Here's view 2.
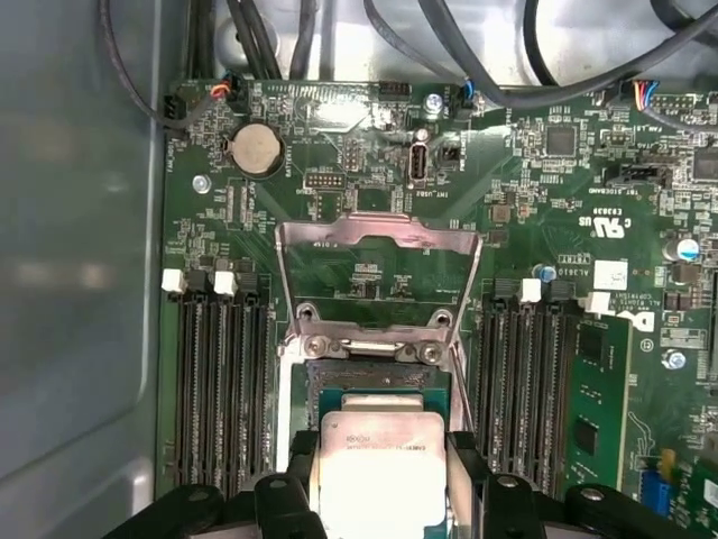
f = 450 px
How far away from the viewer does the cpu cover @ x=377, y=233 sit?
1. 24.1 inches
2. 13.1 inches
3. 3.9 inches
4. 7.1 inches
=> 4
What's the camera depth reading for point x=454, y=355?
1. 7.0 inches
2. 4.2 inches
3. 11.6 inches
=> 1
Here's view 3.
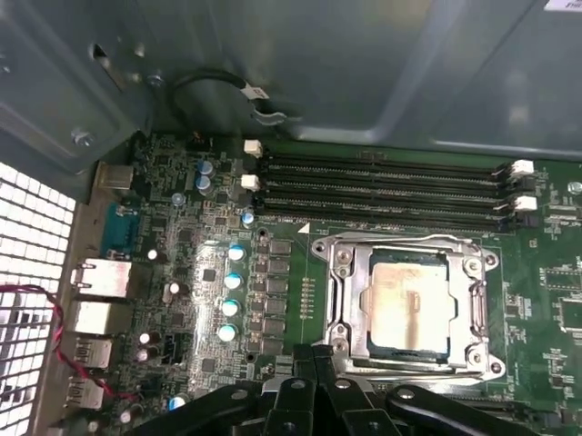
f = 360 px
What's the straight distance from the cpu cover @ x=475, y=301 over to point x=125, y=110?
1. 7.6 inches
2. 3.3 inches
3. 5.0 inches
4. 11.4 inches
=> 1
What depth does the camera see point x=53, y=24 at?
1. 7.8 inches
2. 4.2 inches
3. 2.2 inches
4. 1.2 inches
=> 2
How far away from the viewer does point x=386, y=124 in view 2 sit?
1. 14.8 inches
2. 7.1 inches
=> 2
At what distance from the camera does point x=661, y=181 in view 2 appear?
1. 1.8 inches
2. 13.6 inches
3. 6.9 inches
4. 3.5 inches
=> 3
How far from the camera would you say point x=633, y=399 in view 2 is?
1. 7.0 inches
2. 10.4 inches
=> 1
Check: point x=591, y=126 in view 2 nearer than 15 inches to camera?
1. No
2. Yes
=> 2
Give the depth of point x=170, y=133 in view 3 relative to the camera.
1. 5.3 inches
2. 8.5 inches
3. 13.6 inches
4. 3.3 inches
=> 2
